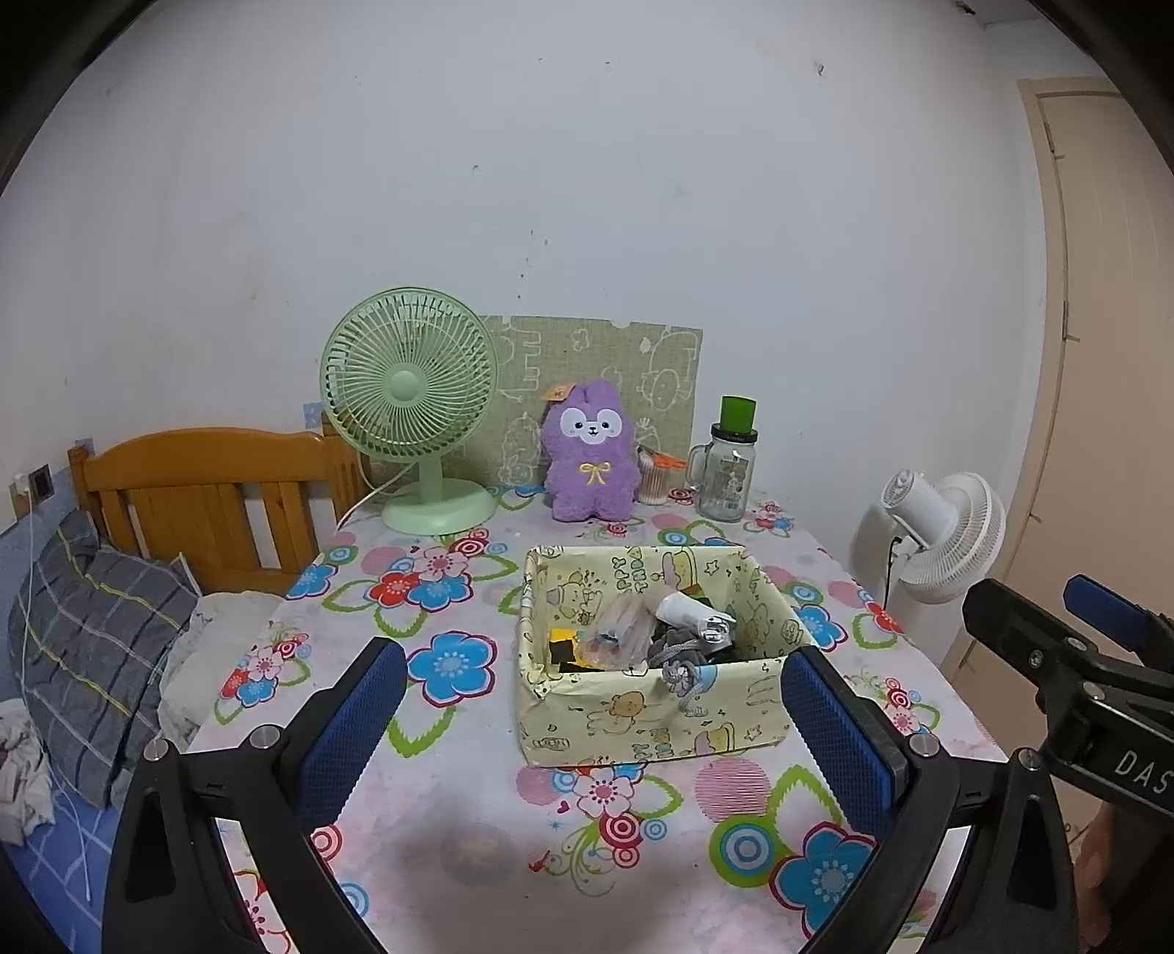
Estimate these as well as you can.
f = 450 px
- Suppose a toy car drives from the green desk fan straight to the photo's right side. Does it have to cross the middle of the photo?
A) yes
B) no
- A
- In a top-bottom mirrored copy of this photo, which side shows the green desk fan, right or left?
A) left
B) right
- A
